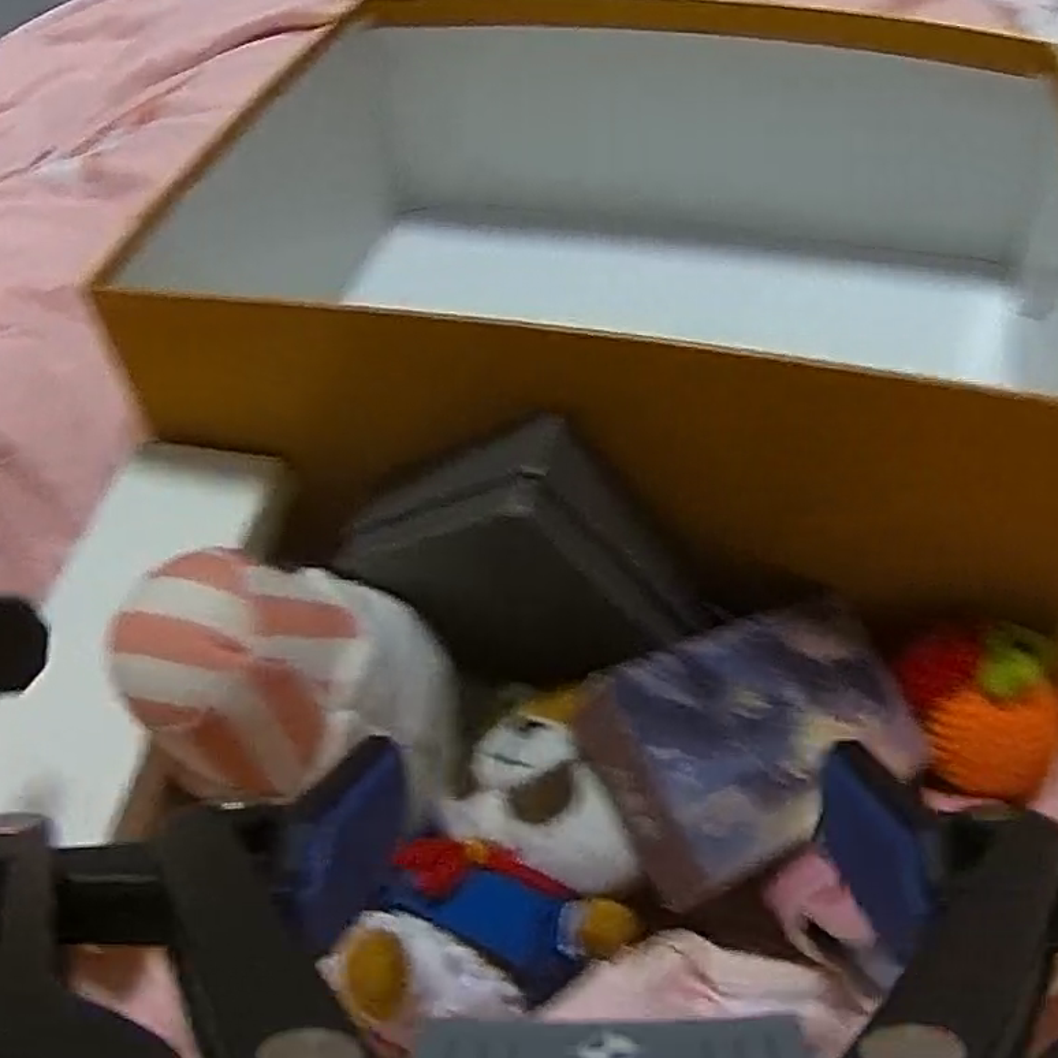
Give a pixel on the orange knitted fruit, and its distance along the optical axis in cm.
column 995, row 718, 27.9 cm
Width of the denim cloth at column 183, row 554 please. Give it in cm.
can't see any denim cloth
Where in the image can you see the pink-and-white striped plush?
column 237, row 663
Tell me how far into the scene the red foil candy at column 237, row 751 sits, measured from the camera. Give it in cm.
no red foil candy visible
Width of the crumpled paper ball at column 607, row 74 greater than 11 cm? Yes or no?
can't see any crumpled paper ball
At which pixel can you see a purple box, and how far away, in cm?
column 742, row 745, 27.4 cm
